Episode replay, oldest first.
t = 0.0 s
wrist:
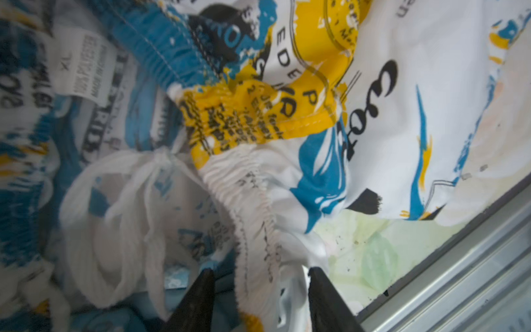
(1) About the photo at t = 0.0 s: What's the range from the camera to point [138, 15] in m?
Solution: From where the picture was taken, point [138, 15] is about 0.074 meters away.
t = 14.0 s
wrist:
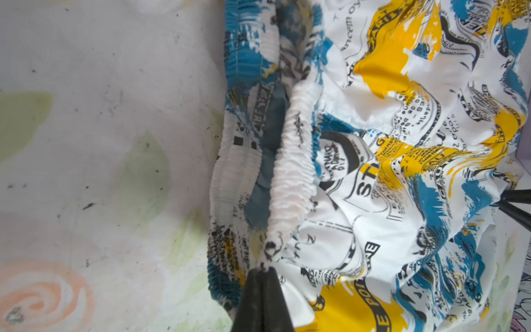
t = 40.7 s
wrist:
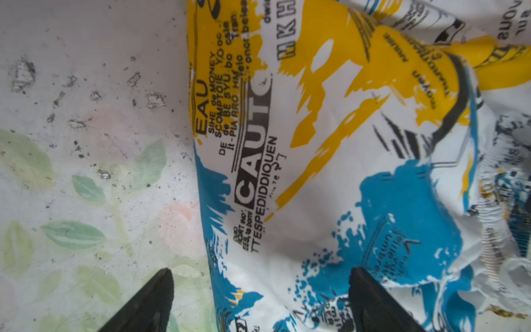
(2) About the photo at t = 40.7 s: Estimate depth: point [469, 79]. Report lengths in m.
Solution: The distance from the camera to point [469, 79] is 0.107 meters.
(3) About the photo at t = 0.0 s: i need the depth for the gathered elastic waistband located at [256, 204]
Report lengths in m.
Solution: From where the picture was taken, the gathered elastic waistband located at [256, 204] is about 0.082 meters away.
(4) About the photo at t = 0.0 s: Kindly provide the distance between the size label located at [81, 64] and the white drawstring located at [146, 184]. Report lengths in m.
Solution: The 3D distance between the size label located at [81, 64] and the white drawstring located at [146, 184] comes to 0.045 meters.
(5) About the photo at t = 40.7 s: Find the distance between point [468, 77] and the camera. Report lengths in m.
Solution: Looking through the camera, point [468, 77] is about 0.106 meters away.
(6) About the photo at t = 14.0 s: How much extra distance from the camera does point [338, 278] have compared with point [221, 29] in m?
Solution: Seen from the camera, point [338, 278] lies further off than point [221, 29] by about 0.042 meters.
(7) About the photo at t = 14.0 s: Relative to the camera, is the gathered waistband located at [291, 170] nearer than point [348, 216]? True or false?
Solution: True.
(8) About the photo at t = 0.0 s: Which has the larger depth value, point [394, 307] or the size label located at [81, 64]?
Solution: Given point [394, 307] and the size label located at [81, 64], the farther one from the lens is point [394, 307].
